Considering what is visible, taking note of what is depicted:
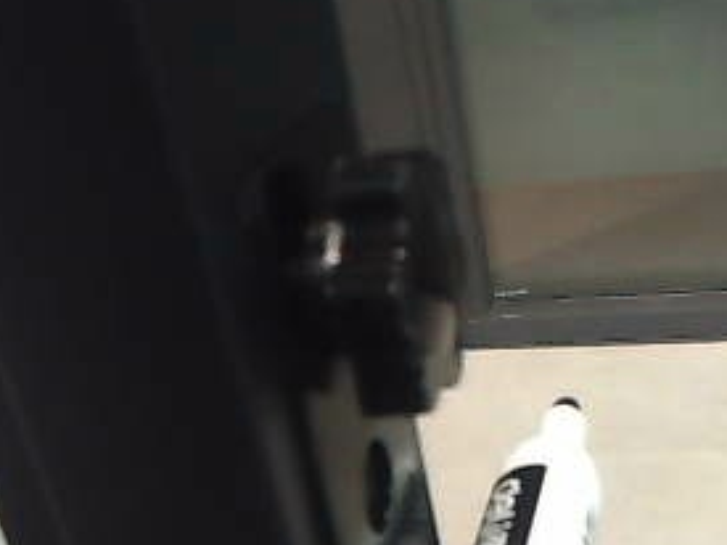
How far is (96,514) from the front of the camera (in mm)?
103

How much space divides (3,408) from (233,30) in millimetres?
36

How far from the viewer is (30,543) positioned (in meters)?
0.108

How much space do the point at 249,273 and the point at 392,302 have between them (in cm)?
1.2

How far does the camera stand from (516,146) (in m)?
1.720

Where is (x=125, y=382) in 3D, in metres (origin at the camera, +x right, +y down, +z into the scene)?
(-0.019, 0.009, 0.096)

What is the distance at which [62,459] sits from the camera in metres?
0.101

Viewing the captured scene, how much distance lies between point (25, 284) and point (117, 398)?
11 mm

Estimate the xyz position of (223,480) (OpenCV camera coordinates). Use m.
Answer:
(-0.011, 0.017, 0.099)

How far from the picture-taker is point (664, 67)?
1621 millimetres

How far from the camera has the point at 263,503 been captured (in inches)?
3.92

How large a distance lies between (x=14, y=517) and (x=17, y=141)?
3.6 cm

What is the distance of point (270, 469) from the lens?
0.323ft

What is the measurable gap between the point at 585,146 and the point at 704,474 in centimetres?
50.8

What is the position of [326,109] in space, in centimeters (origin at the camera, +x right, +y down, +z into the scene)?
(-0.3, -1.4, 10.9)

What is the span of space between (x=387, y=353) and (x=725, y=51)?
1.598m

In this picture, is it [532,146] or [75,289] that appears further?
[532,146]

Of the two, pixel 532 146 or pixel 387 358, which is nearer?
pixel 387 358

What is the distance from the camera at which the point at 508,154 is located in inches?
68.04

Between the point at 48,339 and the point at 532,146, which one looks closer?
the point at 48,339

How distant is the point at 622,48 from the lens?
5.327ft
